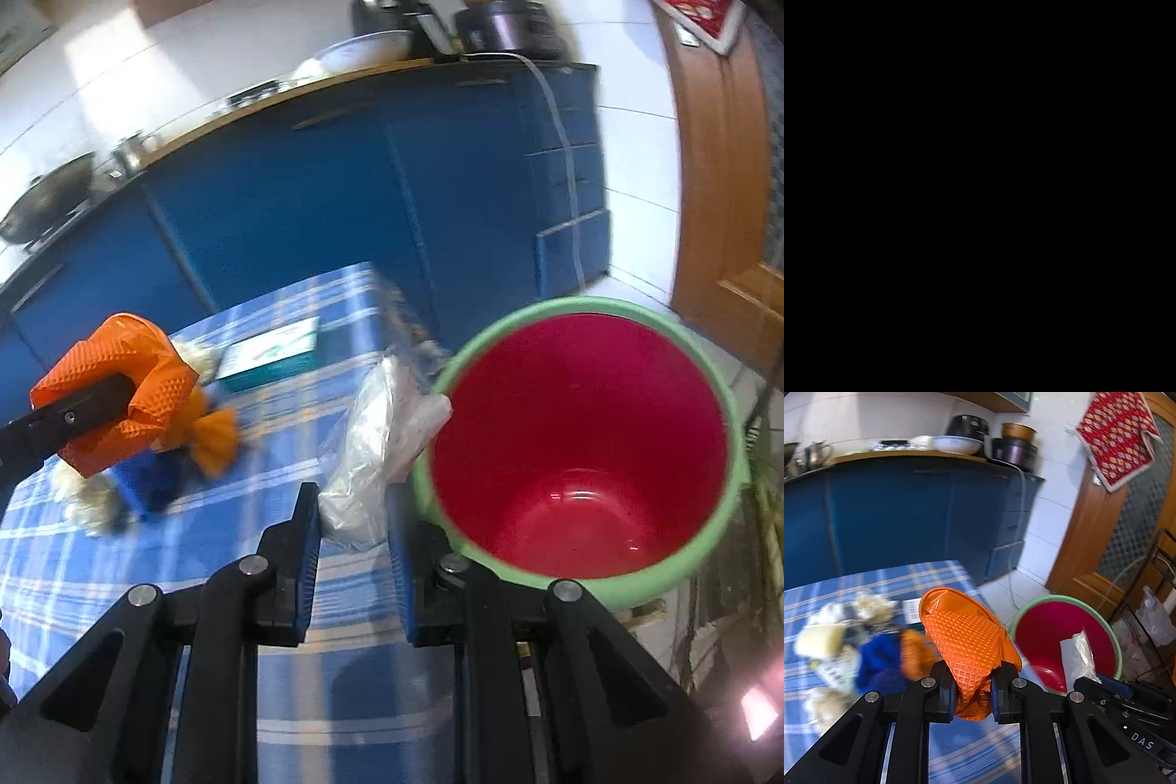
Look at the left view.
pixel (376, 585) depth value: 6.2 inches
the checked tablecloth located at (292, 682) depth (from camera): 5.1 inches
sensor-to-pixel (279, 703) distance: 4.8 inches
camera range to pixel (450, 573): 2.9 inches
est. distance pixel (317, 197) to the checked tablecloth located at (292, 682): 28.7 inches
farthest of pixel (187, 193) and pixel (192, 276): pixel (192, 276)
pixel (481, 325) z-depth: 40.9 inches
